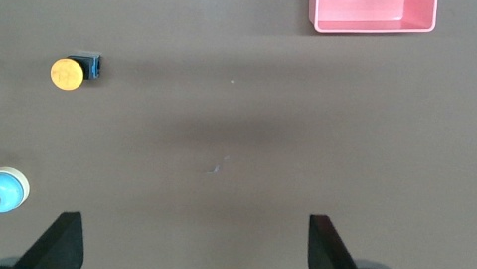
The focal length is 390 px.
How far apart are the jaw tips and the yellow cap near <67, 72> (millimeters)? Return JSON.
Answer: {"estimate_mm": 355}
